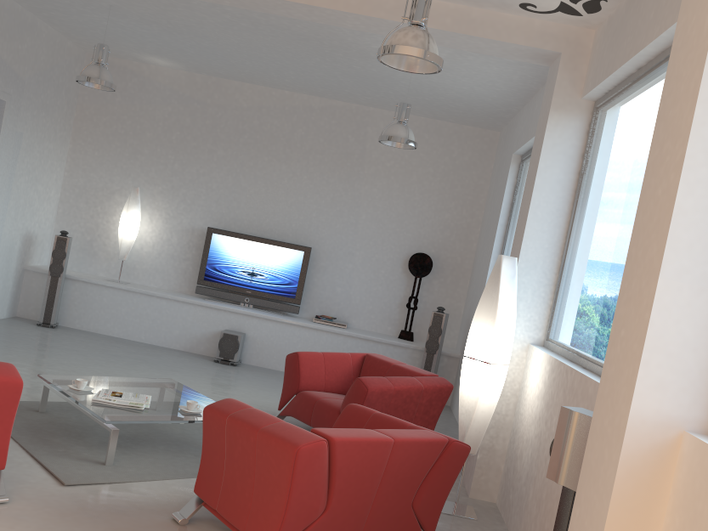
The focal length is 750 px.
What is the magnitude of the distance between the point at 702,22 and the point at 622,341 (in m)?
1.21

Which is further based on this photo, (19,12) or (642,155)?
(19,12)

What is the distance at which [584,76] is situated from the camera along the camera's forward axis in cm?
546

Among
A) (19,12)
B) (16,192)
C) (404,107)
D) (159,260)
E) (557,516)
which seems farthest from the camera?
(159,260)

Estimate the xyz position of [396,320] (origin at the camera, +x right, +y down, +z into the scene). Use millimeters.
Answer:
(553, 721, 9810)

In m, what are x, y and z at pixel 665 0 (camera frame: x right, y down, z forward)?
(1.61, -1.37, 3.95)

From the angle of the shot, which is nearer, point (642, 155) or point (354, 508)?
point (354, 508)

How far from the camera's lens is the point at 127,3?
722 centimetres

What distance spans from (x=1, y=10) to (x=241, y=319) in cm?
424

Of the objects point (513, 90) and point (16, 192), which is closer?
point (513, 90)

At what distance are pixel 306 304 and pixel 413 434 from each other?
19.9ft

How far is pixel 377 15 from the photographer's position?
18.1 ft

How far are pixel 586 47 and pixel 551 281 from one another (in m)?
1.70

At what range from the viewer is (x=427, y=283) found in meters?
9.79

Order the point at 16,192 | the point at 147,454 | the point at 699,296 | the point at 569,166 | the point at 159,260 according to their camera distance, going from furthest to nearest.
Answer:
1. the point at 159,260
2. the point at 16,192
3. the point at 569,166
4. the point at 147,454
5. the point at 699,296

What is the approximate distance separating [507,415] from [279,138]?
5.56 meters

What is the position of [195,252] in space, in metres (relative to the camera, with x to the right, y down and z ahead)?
(-2.08, -0.17, 9.90)

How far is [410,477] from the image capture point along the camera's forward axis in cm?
384

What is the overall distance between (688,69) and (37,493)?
12.2 feet

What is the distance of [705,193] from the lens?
2677mm

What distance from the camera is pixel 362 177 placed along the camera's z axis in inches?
386

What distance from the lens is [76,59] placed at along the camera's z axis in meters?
9.67

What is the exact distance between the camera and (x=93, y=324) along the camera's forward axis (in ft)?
30.7
